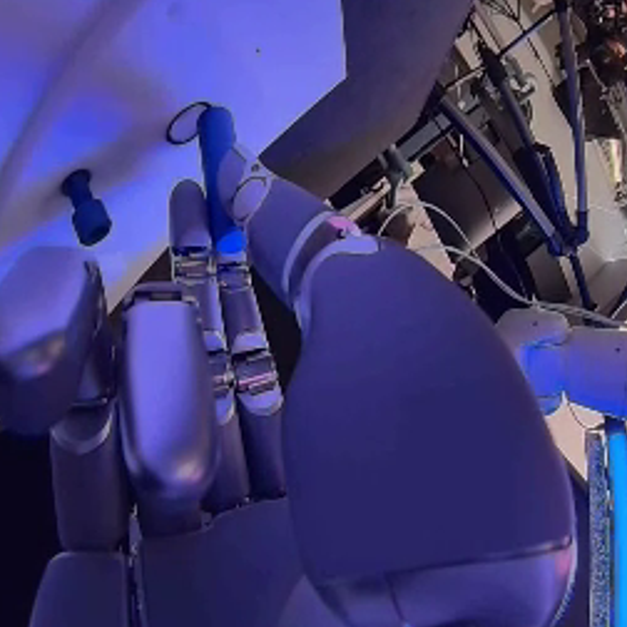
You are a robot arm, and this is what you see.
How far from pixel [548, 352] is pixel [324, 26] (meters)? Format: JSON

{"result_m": 0.407}

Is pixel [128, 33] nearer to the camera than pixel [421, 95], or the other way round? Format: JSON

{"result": "pixel [128, 33]"}

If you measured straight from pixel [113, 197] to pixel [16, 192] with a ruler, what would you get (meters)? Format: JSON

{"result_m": 0.049}

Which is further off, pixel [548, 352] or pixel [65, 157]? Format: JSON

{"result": "pixel [548, 352]"}

